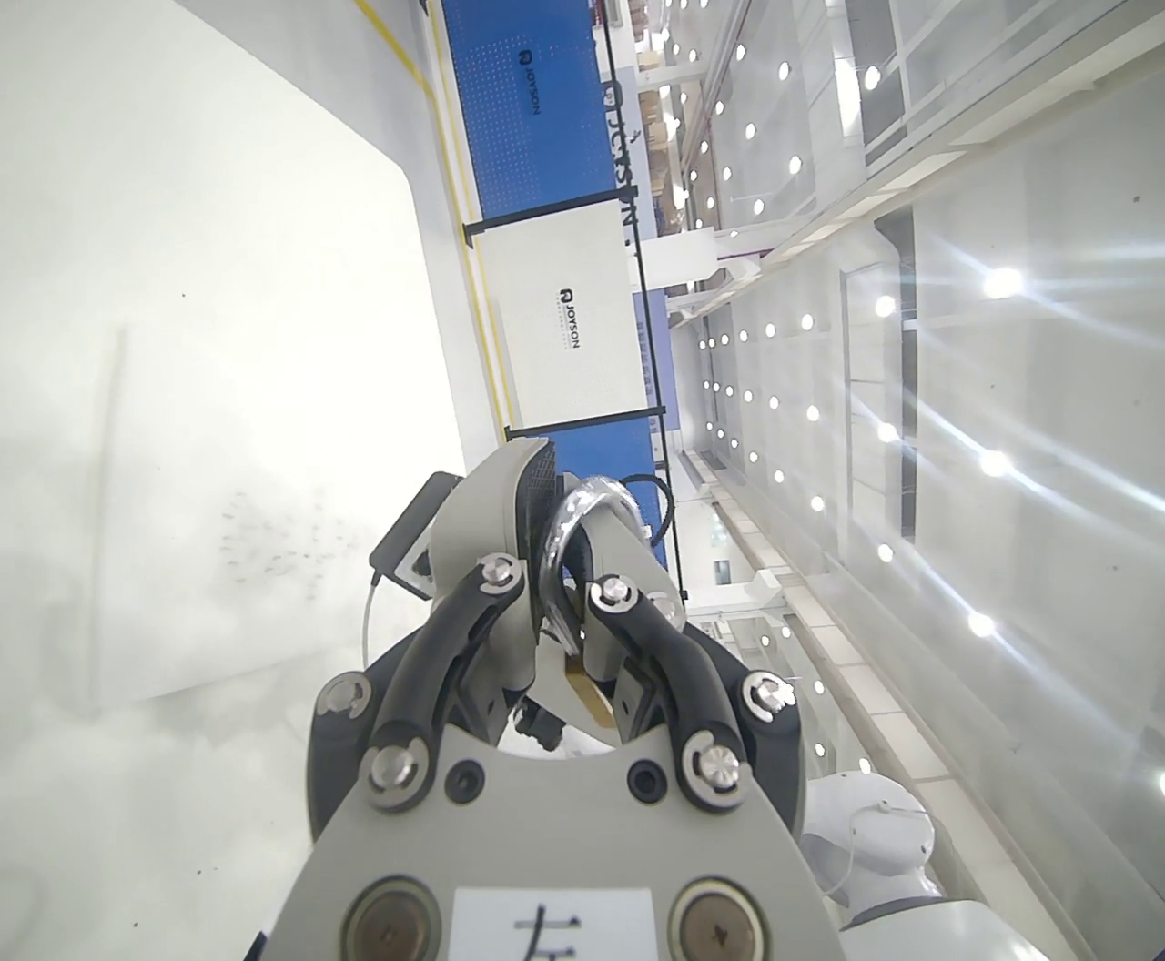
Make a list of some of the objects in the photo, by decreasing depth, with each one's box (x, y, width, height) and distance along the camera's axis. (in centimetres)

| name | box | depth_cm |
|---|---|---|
| blue barrier panel | [545, 418, 121, 149] | 305.6 |
| white barrier panel | [475, 200, 172, 226] | 283.4 |
| blue barrier panel | [443, 0, 173, 218] | 248.4 |
| black rectangular device | [369, 471, 94, 129] | 23.0 |

